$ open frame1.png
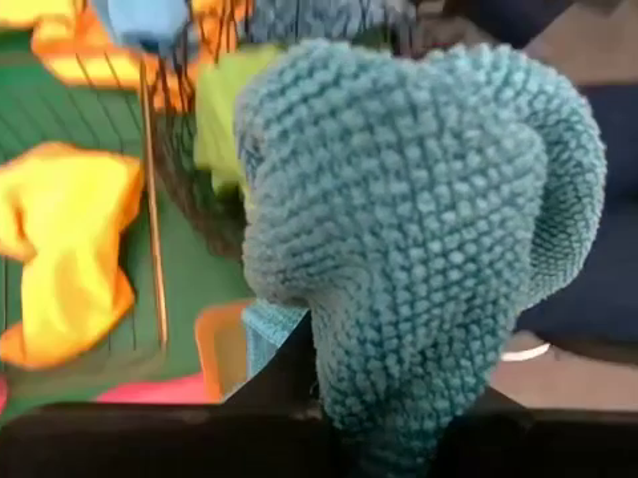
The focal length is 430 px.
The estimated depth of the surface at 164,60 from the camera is 48.4 cm.
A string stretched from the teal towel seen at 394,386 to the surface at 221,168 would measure 35.7 cm.
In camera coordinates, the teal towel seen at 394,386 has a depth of 6.3 cm.
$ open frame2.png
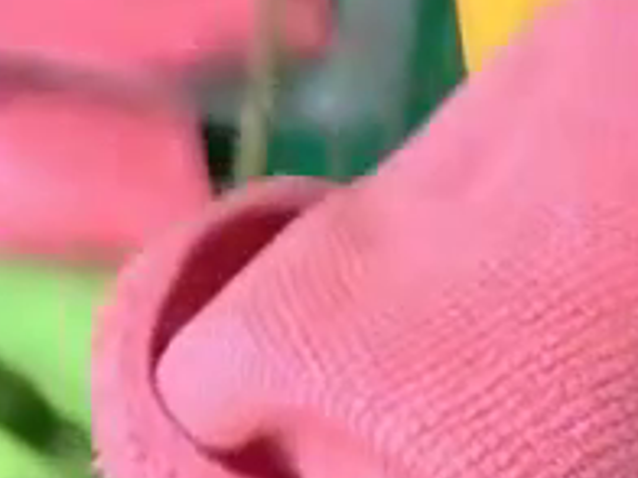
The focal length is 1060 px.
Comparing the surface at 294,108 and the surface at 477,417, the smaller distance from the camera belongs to the surface at 477,417.
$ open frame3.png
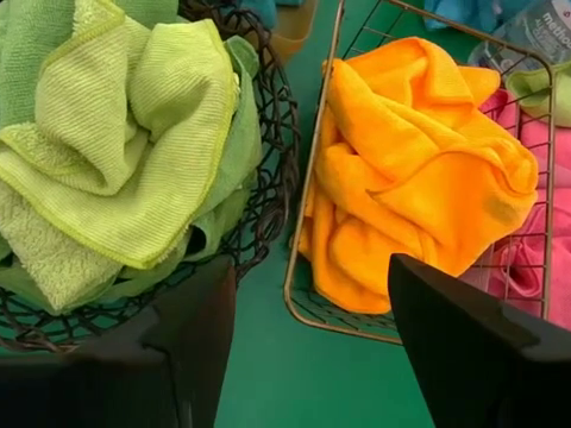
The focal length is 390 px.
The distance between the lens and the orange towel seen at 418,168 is 29.7 cm.
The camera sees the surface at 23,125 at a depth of 21.2 cm.
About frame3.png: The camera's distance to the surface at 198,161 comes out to 22.5 cm.
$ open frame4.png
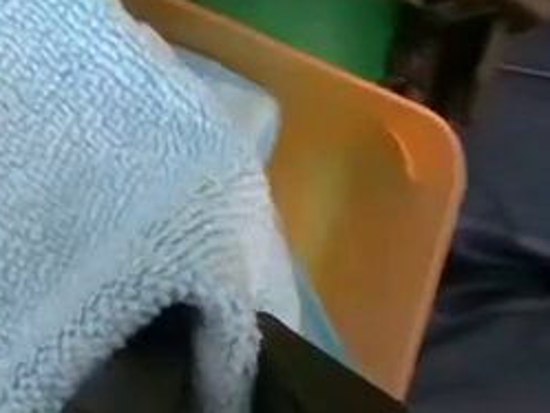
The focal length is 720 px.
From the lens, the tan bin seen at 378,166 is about 24.6 cm away.
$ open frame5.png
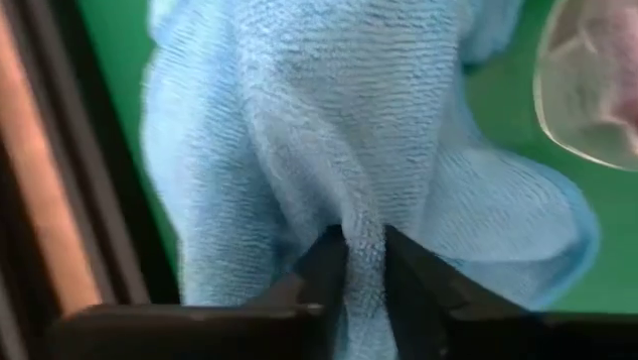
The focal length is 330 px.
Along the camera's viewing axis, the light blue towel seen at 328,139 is 9.0 cm out.
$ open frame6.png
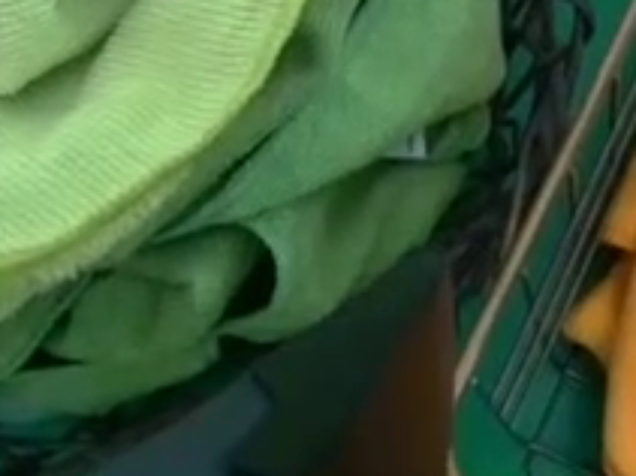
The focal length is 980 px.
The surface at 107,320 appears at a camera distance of 28.9 cm.
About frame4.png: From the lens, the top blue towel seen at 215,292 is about 9.1 cm away.
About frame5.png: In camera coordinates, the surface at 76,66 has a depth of 12.8 cm.
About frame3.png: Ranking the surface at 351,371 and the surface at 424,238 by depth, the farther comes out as the surface at 351,371.
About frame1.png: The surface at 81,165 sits 39.1 cm from the camera.
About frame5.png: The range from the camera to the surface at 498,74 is 12.5 cm.
